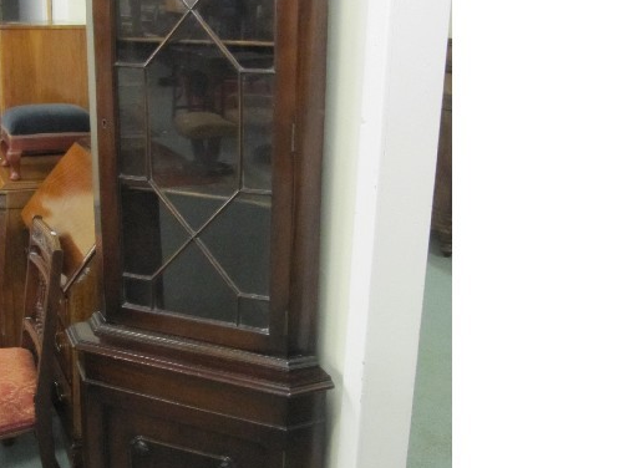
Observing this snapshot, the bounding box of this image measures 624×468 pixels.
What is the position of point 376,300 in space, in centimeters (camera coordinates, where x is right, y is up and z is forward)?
(12, -13, 168)

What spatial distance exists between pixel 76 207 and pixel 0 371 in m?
0.55

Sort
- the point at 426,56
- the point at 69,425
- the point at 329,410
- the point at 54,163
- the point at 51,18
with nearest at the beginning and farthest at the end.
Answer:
1. the point at 426,56
2. the point at 329,410
3. the point at 69,425
4. the point at 54,163
5. the point at 51,18

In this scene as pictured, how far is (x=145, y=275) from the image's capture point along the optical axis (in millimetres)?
1890

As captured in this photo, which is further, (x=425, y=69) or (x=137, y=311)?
(x=137, y=311)

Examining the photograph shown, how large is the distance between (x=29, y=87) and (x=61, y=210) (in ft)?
2.47

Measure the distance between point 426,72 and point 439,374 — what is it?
215 centimetres

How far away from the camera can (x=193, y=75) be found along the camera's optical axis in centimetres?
172

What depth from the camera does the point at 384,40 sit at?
59.6 inches

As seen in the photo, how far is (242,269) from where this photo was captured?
1.80 metres

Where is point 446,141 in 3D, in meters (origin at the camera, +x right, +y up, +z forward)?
(0.75, 0.52, 4.92)

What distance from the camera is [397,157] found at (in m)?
1.60

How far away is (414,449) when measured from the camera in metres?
2.98

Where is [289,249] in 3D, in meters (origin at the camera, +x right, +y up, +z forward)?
(-0.05, -0.03, 1.73)

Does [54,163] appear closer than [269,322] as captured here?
No

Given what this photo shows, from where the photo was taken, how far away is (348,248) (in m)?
1.73

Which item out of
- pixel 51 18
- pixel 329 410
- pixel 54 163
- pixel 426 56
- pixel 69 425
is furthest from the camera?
pixel 51 18

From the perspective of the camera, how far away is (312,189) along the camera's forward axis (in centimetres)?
170

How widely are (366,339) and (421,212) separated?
27 cm

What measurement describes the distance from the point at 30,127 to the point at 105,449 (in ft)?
4.71

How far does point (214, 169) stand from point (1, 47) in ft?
5.33

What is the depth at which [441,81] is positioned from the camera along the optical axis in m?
1.59

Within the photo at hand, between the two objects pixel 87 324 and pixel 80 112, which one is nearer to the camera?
pixel 87 324
